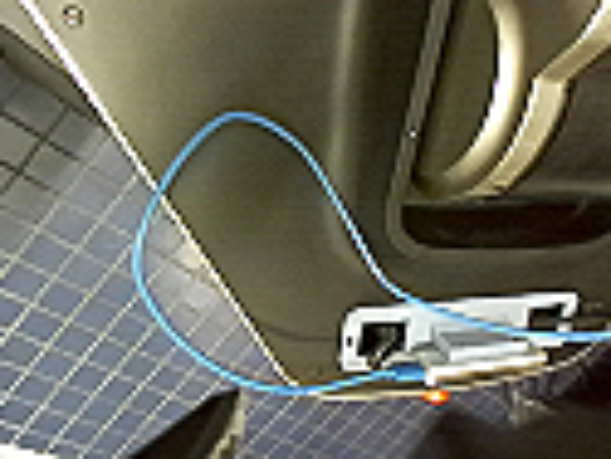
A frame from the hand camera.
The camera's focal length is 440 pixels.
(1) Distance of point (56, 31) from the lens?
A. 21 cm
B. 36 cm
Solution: A
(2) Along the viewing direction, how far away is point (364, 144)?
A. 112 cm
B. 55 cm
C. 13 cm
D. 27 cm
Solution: D
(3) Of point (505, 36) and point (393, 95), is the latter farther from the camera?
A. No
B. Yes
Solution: B
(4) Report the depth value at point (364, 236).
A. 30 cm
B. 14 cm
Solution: A
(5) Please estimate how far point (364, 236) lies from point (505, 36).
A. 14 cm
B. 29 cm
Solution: A
